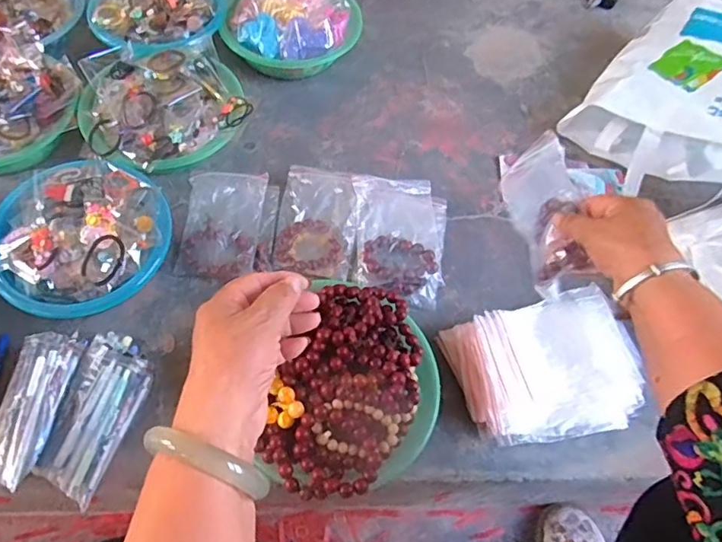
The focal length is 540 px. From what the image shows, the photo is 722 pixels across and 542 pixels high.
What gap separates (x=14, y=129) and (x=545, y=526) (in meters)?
0.92

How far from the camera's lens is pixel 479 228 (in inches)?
33.09

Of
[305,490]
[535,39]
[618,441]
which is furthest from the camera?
[535,39]

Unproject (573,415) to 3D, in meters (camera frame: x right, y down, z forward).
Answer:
(0.246, 0.169, 0.682)

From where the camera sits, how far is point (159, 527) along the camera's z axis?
0.27 meters

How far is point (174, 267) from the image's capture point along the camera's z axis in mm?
729

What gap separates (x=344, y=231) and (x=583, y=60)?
0.62 metres

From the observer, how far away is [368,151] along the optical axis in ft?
2.86

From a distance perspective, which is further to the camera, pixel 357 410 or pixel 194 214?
pixel 194 214

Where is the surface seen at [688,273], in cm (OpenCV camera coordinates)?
(23.5, 0.1, 42.9)

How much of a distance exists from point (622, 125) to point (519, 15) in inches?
13.45

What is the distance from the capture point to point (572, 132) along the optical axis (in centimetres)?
95.8

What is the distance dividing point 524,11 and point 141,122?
0.80 m

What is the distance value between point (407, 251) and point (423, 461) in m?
0.27

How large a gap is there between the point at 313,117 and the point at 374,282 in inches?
12.81

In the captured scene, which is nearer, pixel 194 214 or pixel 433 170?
pixel 194 214

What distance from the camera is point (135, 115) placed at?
0.74 m

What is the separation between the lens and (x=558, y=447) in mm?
676

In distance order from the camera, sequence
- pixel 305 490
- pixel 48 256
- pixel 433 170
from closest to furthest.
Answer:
pixel 305 490, pixel 48 256, pixel 433 170

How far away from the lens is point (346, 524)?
774 millimetres

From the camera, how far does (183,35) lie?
33.33 inches

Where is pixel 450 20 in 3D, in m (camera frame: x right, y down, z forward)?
(0.167, -0.485, 1.071)

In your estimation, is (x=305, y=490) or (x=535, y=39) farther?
(x=535, y=39)
